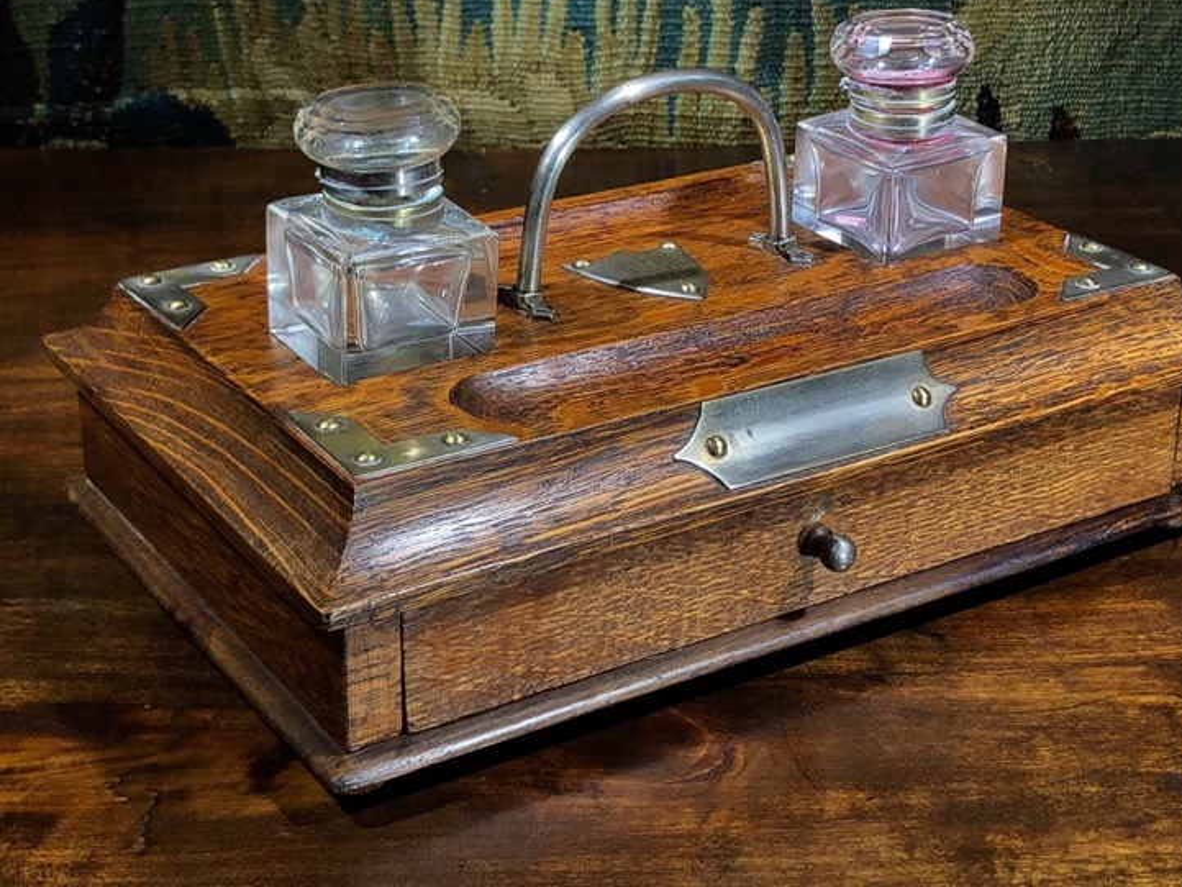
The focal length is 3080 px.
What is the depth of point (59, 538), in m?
0.885
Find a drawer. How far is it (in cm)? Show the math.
Location: (769, 554)
Endpoints: (409, 673), (1176, 430)
Size in the image = sqrt((1176 - 409)**2 + (673 - 430)**2) = 805 px
Actual size ~ 21.4 cm
Depth = focal length * actual size / size in the image = 3080 * 21.4 / 805 = 81.9 cm
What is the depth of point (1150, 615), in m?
0.862
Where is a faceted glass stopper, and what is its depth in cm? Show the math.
Location: (377, 127)
Endpoints: (294, 131), (459, 122)
Size in the image = sqrt((459 - 294)**2 + (131 - 122)**2) = 165 px
Actual size ~ 4.3 cm
Depth = focal length * actual size / size in the image = 3080 * 4.3 / 165 = 80.3 cm
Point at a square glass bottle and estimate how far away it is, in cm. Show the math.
Location: (379, 241)
Endpoints: (372, 87), (386, 372)
Size in the image = sqrt((386 - 372)**2 + (372 - 87)**2) = 285 px
Actual size ~ 7.5 cm
Depth = focal length * actual size / size in the image = 3080 * 7.5 / 285 = 81.1 cm
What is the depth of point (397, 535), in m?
0.760
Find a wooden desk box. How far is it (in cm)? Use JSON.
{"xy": [597, 479], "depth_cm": 78.9}
